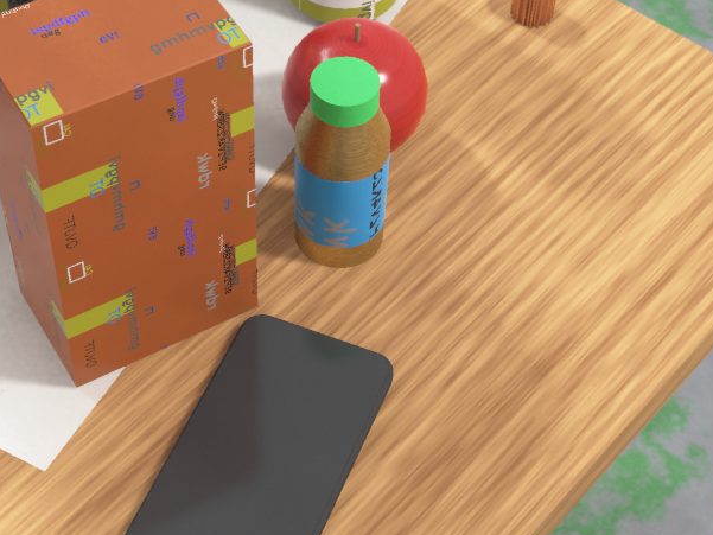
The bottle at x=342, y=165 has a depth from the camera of 0.70 m.
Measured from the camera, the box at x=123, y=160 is 0.61 m away.
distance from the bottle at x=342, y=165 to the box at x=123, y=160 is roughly 0.12 m
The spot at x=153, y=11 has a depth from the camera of 0.61 m.
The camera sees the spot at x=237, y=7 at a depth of 0.86 m.
